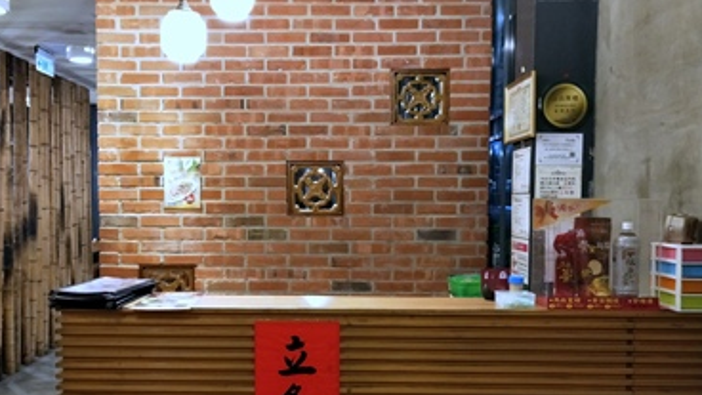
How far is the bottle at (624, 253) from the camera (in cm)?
220.7
